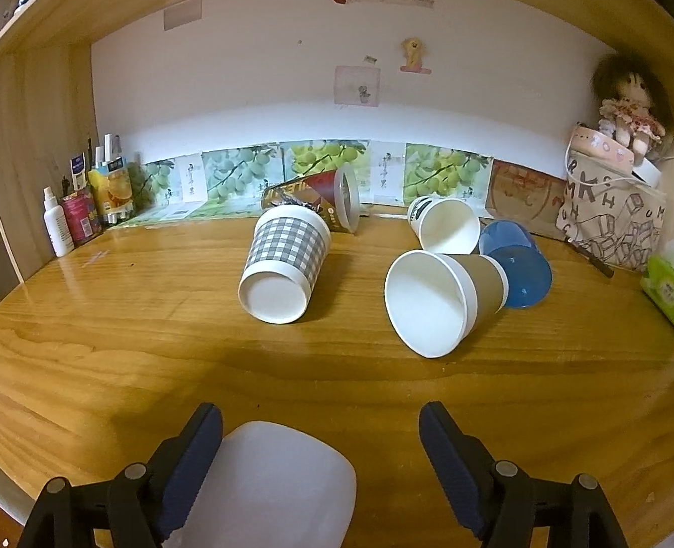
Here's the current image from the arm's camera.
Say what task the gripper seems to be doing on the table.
Probably picking up or tidying cups
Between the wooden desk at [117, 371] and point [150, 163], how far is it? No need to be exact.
50 cm.
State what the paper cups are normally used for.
Holding drinks
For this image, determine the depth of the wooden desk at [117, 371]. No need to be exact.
18 cm.
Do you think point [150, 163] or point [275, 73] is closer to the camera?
Point [275, 73].
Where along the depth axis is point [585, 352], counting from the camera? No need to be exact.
21 cm.
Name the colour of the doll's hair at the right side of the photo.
Dark brown
